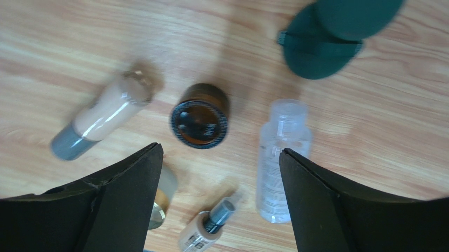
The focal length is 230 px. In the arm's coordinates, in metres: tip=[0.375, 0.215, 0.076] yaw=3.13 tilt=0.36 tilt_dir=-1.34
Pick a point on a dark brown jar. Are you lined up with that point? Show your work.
Dark brown jar: pixel (200, 113)
Going straight down, the gripper lands at: (224, 130)
Offset right in the picture ≈ -0.017 m
Offset up in the picture ≈ 0.014 m
Picture right, in the arm's axes = (cos(yaw), sin(yaw)) = (cos(3.13), sin(3.13)) = (-1.000, 0.012)
Picture up, in the arm's axes = (-sin(yaw), cos(yaw)) = (-0.012, -1.000)
Move = offset right × picture right + offset up × picture up = -0.017 × (-1.000, 0.012) + 0.014 × (-0.012, -1.000) = (0.017, -0.014) m
Goal = tip + move = (0.375, 0.215) + (0.017, -0.014) = (0.392, 0.201) m
Length of the move = √(0.017² + (-0.014)²) = 0.022 m
Lined up (within 0.02 m)? 0.022 ≥ 0.02, so no
